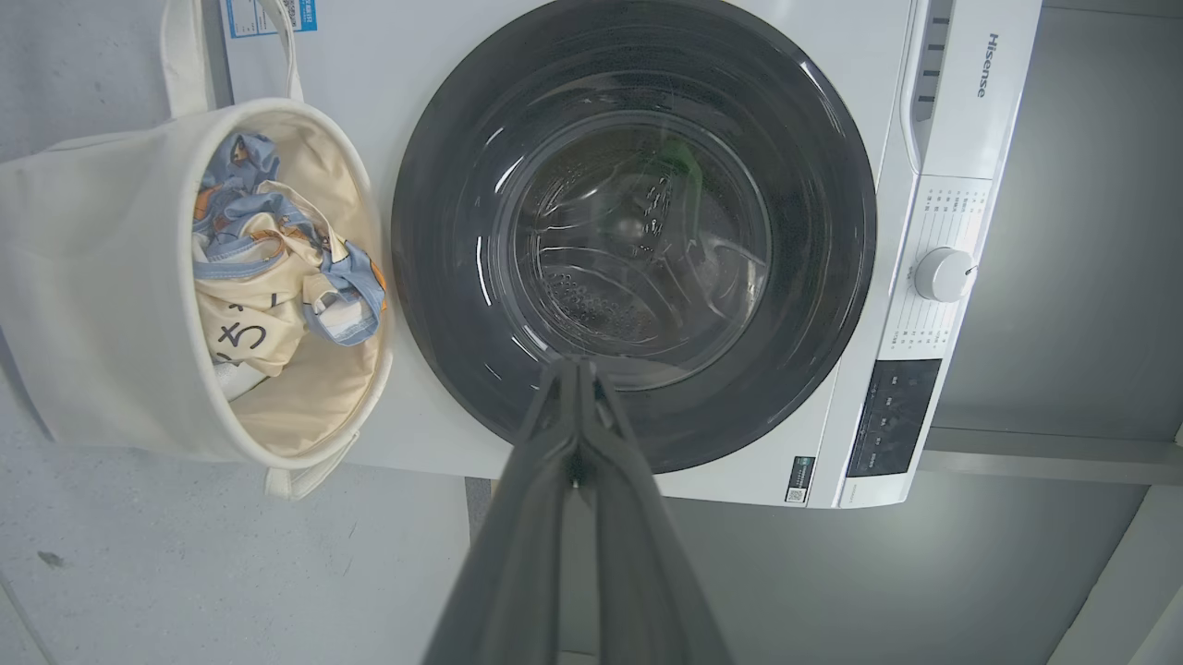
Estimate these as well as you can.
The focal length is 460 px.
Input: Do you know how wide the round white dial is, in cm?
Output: Best guess: 5.5 cm.
